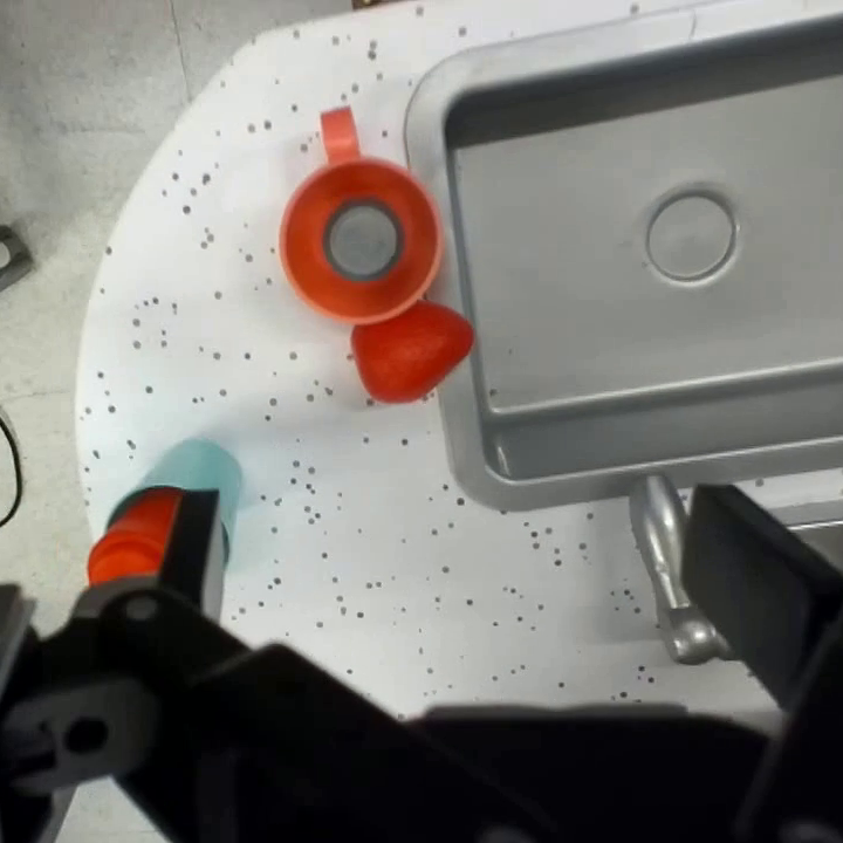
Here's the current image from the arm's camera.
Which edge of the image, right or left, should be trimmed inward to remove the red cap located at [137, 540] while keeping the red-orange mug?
left
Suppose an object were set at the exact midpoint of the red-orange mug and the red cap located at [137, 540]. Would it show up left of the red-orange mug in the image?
yes
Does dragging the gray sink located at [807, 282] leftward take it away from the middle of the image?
no
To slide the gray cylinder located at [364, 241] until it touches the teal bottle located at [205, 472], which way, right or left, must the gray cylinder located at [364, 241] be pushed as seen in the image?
left
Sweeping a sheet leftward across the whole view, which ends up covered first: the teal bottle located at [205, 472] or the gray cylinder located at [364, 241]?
the gray cylinder
